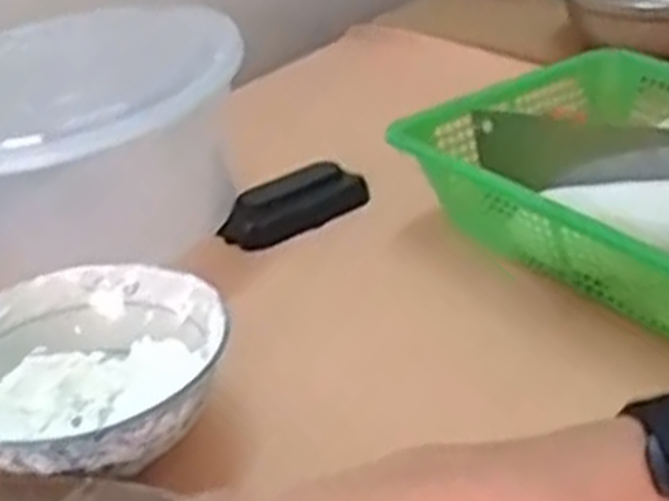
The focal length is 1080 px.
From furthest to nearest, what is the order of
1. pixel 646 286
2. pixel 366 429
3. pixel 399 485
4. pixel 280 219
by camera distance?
pixel 280 219, pixel 366 429, pixel 646 286, pixel 399 485

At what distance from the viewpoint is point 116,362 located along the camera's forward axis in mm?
584

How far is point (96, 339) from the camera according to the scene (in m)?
0.593

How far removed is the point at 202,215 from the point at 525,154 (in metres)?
0.222

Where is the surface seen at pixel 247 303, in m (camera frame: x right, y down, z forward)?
(-0.054, 0.033, 0.679)

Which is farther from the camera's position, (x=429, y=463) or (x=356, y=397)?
(x=356, y=397)

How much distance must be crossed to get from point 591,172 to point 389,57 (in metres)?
0.275

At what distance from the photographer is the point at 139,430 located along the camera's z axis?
484 millimetres

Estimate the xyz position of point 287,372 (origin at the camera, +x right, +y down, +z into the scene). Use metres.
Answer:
(-0.029, 0.075, 0.664)

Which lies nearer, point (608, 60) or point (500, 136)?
point (500, 136)

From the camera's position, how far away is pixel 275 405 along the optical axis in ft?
2.166

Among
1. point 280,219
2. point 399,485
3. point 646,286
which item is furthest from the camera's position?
point 280,219

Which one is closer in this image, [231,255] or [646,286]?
[646,286]

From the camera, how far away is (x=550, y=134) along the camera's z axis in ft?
2.222

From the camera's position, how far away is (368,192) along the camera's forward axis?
2.569ft

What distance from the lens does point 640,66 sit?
777mm

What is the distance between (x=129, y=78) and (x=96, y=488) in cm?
30.5

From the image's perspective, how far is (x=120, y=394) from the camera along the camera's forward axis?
568 mm

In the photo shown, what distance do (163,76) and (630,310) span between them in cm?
32.3

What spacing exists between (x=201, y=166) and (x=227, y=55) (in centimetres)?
7.6

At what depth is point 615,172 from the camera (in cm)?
64.5

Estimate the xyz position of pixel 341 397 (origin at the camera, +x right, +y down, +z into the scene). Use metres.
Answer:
(0.005, 0.090, 0.656)

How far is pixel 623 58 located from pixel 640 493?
0.601 m
